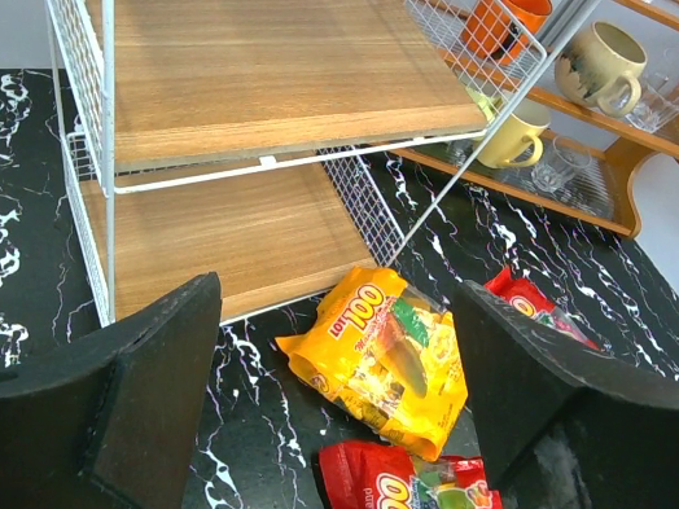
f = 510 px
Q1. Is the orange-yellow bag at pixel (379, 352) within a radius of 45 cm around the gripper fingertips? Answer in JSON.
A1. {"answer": true}

